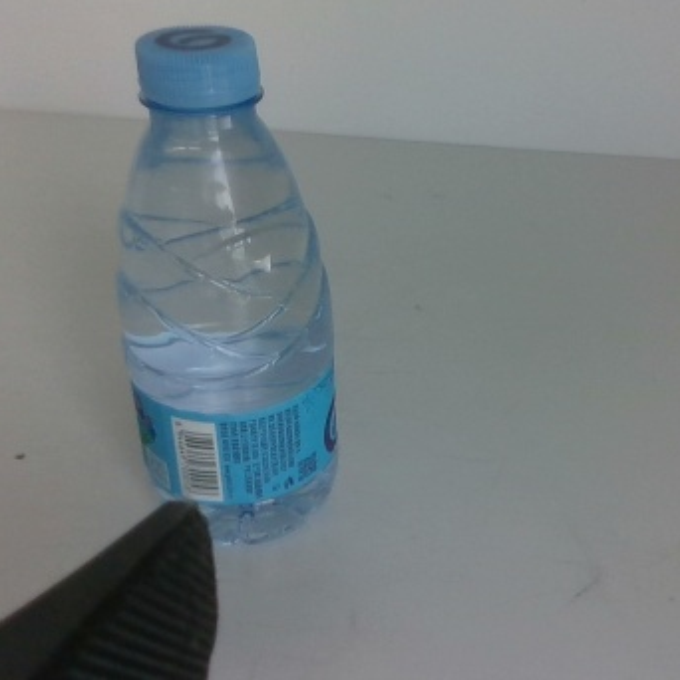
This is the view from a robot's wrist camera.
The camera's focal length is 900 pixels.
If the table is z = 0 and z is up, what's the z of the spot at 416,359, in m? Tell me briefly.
Measured up from the table, the spot at 416,359 is at 0.000 m.
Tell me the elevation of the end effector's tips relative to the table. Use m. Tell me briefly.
The fingertips are 0.135 m off the table.
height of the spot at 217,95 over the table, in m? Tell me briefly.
The spot at 217,95 is 0.150 m above the table.
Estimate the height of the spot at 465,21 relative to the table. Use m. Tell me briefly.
The spot at 465,21 is 0.086 m above the table.
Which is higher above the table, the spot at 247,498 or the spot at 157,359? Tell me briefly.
The one that's higher is the spot at 157,359.
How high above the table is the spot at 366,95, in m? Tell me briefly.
Relative to the table, the height of the spot at 366,95 is 0.032 m.
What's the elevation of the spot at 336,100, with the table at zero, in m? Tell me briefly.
Measured up from the table, the spot at 336,100 is at 0.027 m.
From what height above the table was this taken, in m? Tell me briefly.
The camera is 0.224 m above the table.
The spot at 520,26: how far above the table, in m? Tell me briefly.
Relative to the table, the height of the spot at 520,26 is 0.085 m.
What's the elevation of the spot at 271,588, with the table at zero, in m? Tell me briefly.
Measured up from the table, the spot at 271,588 is at 0.000 m.
